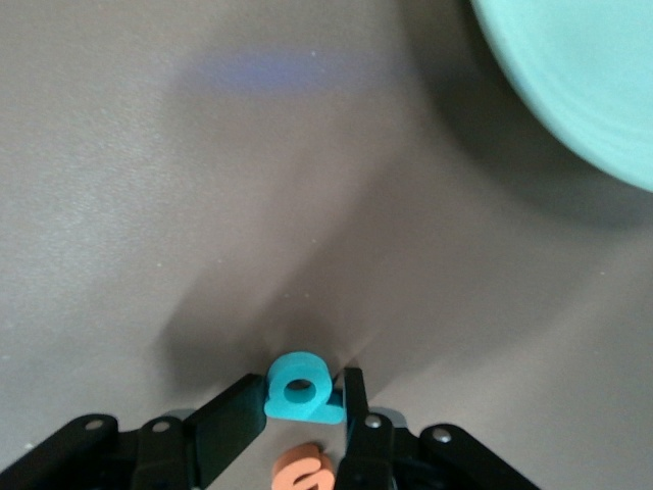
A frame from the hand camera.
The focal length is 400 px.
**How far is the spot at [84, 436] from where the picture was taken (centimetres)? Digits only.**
10.4

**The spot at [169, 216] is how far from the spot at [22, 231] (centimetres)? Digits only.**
4.6

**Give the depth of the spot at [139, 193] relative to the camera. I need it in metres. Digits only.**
0.127

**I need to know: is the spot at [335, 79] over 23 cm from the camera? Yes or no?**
No.

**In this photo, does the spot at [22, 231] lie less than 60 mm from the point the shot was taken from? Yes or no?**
No.

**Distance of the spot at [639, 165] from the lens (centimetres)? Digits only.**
12.4

